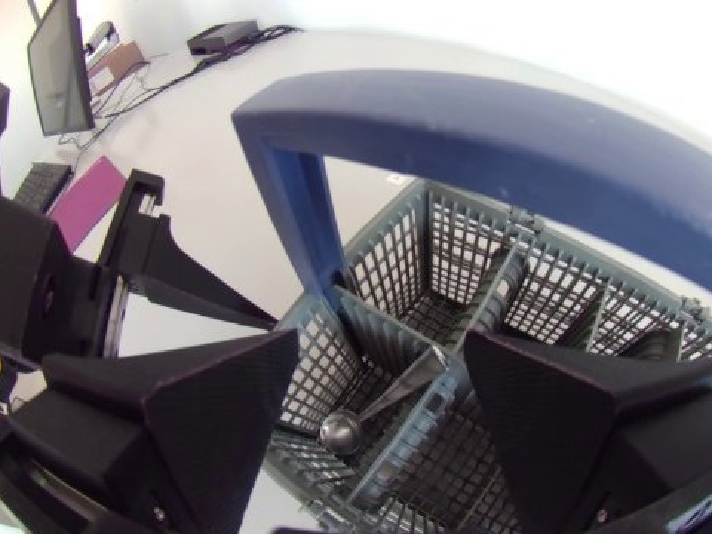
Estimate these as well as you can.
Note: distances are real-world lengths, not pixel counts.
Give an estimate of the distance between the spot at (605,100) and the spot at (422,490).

0.57 metres.

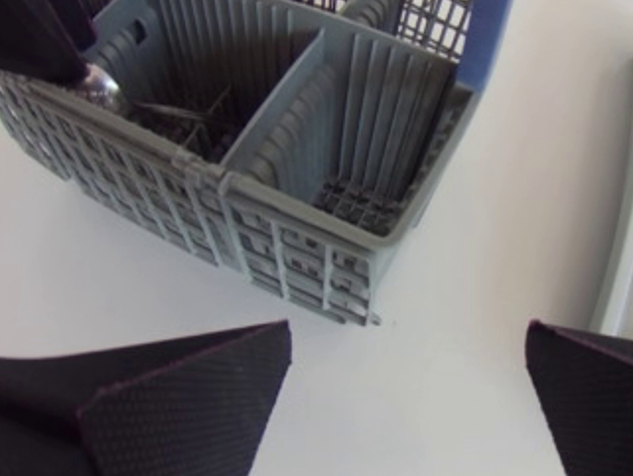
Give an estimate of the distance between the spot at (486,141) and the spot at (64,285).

0.28 metres.

